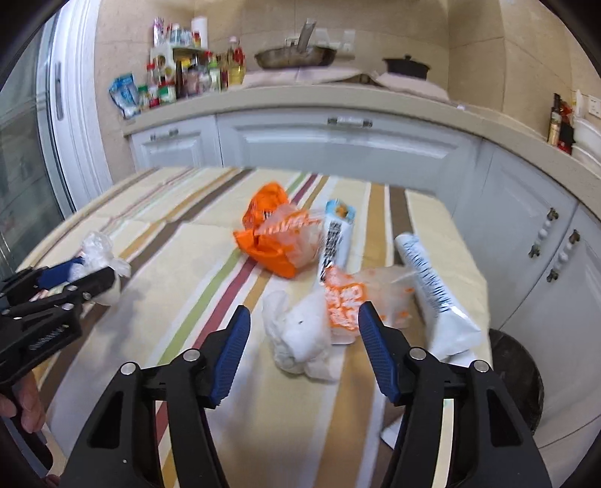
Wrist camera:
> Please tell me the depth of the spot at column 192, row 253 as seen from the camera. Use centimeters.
Roughly 23.2 centimeters from the viewpoint.
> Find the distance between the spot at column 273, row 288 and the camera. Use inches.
Depth: 7.7 inches.
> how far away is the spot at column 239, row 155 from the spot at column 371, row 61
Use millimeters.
Around 810 millimeters, point to point.
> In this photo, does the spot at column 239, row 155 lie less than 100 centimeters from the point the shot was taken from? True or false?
True
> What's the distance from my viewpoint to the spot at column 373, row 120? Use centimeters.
The camera is 52.2 centimeters from the spot at column 373, row 120.
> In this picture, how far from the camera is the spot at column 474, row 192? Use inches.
I'd estimate 21.8 inches.
